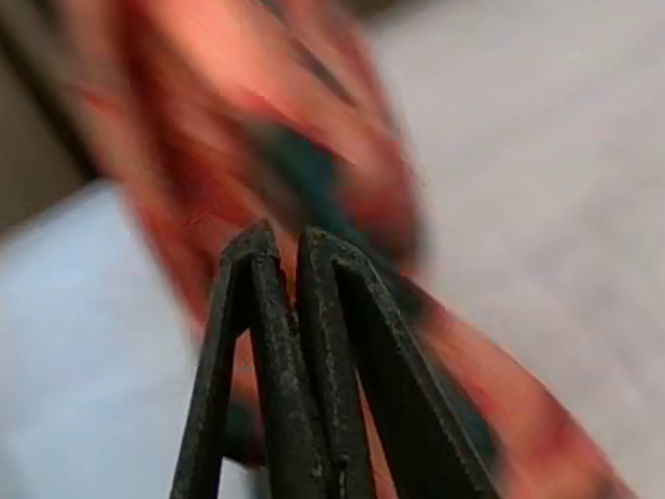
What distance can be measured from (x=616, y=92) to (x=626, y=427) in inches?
13.68

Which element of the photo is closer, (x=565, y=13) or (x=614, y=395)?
(x=614, y=395)

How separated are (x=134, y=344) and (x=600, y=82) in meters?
0.525

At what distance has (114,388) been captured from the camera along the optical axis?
85.6 centimetres

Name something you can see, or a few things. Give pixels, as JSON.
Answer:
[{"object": "hanging shirt", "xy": [221, 61]}]

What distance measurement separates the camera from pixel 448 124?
0.942m

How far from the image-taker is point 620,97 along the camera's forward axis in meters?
0.915

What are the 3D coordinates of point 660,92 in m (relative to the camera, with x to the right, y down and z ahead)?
(0.308, -0.149, 0.910)

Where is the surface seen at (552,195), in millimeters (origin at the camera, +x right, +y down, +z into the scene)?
(200, -50, 872)

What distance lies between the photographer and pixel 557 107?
0.925 m

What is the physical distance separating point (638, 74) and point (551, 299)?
0.865 ft

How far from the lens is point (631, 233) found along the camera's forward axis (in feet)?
2.733

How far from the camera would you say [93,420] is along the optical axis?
84.4 cm

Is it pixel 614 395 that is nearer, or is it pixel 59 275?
pixel 614 395

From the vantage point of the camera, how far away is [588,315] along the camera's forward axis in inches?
31.45

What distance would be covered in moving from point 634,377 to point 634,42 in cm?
36.4

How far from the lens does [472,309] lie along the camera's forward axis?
0.822 meters
